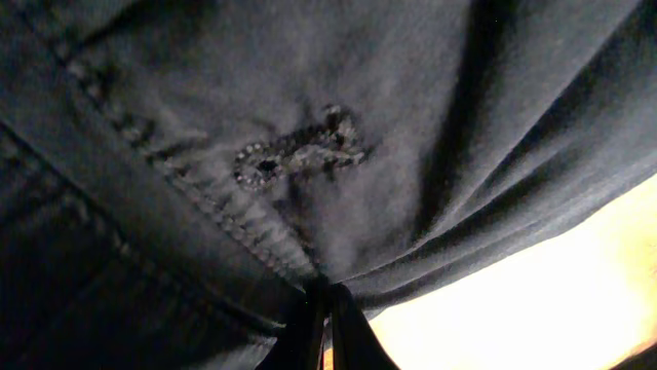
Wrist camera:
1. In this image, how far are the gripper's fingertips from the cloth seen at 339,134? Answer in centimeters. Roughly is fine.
5 centimeters
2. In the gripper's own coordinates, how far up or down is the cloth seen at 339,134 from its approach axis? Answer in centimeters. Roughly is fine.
up by 5 centimeters
